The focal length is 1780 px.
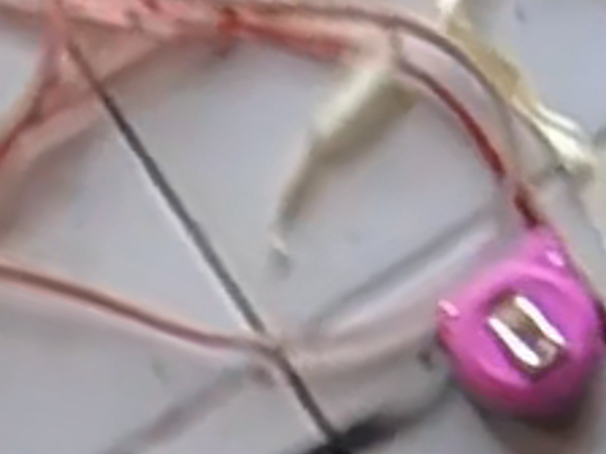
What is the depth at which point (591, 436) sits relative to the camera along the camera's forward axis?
683 mm

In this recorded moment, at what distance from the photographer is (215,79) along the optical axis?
2.447 ft

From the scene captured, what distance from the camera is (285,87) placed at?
29.18 inches

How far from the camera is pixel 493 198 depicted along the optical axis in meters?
0.708

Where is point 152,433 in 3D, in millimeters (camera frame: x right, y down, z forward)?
(-58, 81, 701)

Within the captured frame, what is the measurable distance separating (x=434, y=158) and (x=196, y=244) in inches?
3.99

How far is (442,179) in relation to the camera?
2.346ft

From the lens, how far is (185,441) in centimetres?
69.9

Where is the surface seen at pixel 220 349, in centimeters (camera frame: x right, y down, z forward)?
(-3.2, 4.8, 70.4)

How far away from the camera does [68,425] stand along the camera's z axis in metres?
0.701

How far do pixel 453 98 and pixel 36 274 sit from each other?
0.180m

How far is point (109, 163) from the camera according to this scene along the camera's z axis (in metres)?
0.732

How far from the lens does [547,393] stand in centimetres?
66.0

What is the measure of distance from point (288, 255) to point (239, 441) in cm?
7.7

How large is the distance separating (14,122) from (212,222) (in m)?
0.092

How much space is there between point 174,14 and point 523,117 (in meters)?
0.149

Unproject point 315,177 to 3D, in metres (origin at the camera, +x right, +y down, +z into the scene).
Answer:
(0.005, -0.020, 0.722)

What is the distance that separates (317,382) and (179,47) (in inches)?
6.09
